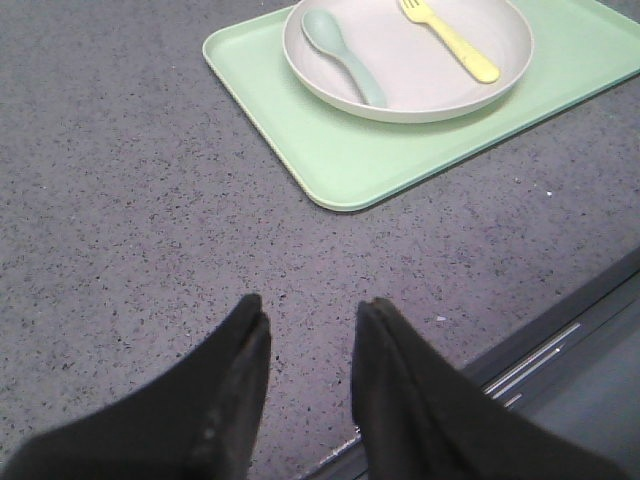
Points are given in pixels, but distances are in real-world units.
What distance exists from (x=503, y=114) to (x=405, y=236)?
15.4cm

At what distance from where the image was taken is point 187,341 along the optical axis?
30.4cm

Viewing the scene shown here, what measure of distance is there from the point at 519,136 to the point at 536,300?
0.499 ft

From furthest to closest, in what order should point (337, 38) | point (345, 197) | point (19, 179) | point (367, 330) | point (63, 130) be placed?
point (337, 38), point (63, 130), point (19, 179), point (345, 197), point (367, 330)

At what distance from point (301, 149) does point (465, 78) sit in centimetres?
16.8

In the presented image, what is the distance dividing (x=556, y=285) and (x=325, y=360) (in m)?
0.156

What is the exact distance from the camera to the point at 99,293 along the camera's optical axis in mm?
328

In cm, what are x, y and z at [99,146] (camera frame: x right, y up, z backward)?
(-18.7, 6.0, -41.6)

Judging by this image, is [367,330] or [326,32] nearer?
[367,330]

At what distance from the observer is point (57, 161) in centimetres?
40.7

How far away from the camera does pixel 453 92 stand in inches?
17.04

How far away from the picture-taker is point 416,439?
3.09 inches

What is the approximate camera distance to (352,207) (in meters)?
0.353

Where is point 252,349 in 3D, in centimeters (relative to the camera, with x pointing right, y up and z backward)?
(-1.3, -2.5, -9.5)

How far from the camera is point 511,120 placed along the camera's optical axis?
16.17 inches

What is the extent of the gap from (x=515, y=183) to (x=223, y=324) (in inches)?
12.72

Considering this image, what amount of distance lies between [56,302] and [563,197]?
1.182ft

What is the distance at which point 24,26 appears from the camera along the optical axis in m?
0.539

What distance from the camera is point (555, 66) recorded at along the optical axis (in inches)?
17.83

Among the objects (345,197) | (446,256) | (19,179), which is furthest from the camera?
(19,179)

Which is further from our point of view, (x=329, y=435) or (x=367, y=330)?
(x=329, y=435)

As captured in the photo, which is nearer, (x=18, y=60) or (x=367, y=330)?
(x=367, y=330)

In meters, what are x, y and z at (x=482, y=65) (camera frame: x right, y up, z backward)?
(0.145, 0.136, -0.442)
